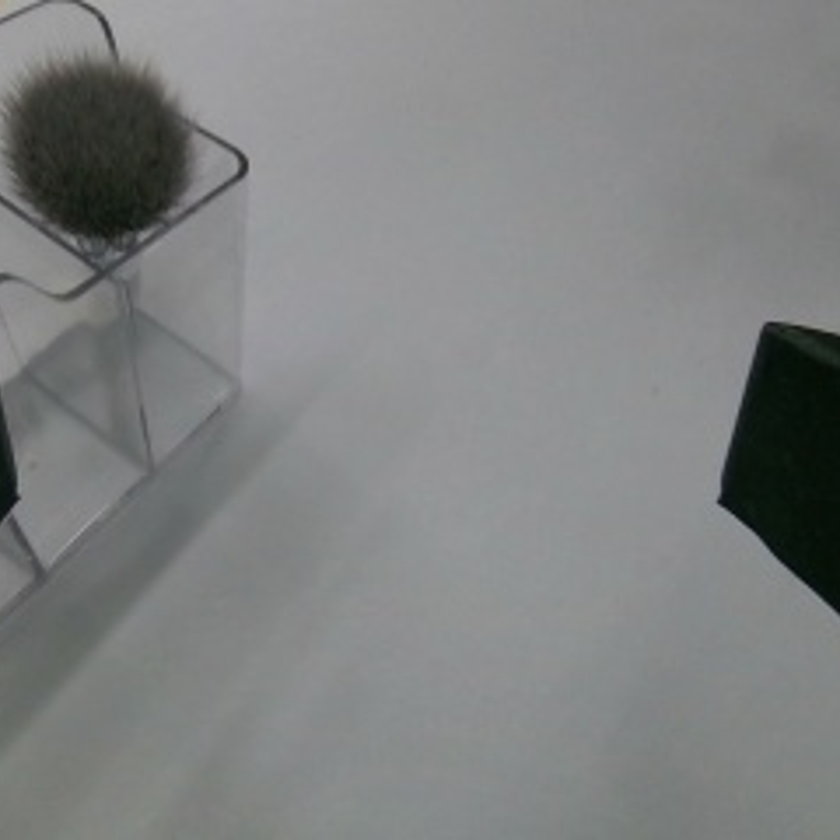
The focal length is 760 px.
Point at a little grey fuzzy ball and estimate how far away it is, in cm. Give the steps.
Pixel: (96, 148)
Edges: (5, 148), (187, 148)
Size in the image = 187 - 5 = 182 px
Physical size: about 2.5 cm
Distance = focal length * physical size / size in the image = 760 * 2.5 / 182 = 10.4 cm
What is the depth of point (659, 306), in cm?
27.7
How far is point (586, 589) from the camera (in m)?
0.211
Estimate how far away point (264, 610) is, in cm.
20.1
